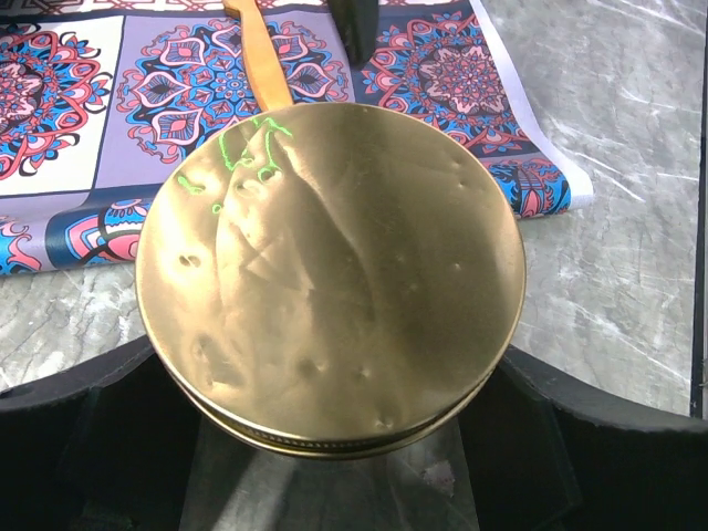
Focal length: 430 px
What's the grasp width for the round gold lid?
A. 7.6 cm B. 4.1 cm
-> A
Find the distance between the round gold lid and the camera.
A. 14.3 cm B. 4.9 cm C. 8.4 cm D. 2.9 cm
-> C
